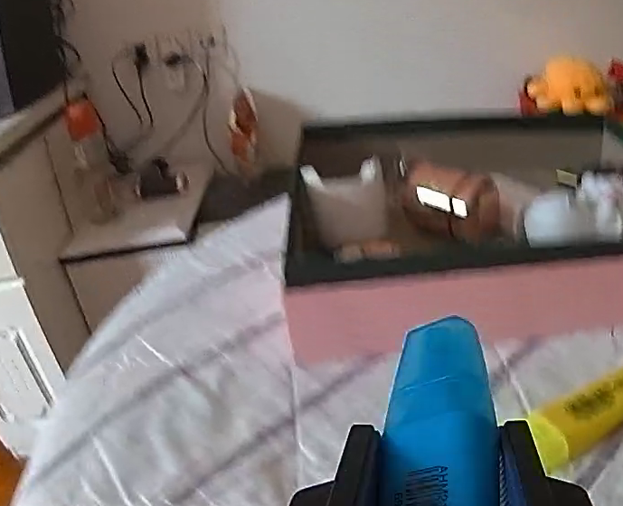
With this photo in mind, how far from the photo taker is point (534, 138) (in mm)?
460

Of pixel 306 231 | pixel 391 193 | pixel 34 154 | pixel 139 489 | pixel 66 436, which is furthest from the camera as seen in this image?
pixel 34 154

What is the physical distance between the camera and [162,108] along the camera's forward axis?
4.364ft

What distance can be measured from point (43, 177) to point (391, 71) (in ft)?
2.747

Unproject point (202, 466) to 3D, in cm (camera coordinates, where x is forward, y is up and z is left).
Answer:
(23.4, -9.3, 5.2)

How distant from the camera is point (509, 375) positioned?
260mm

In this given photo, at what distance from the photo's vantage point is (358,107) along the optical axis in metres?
1.361

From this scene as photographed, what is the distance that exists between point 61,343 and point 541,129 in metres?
0.992

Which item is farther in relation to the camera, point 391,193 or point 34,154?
point 34,154

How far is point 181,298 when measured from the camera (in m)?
0.357

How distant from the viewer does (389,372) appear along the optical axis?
0.904ft

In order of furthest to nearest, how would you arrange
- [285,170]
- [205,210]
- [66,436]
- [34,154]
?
[285,170] > [205,210] > [34,154] > [66,436]

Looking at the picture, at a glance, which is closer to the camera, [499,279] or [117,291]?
[499,279]

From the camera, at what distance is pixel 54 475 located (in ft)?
0.777

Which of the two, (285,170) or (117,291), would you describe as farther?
(285,170)

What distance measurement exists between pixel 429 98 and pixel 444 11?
0.227 metres

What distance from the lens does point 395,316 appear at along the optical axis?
276 millimetres

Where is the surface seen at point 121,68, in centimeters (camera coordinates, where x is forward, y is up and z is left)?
(128.2, 45.6, 48.7)

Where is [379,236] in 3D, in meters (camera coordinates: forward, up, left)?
(0.371, 0.011, -0.045)

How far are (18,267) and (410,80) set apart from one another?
98.2cm

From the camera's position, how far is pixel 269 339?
0.310 m

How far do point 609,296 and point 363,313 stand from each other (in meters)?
0.134

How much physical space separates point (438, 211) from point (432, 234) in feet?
0.061
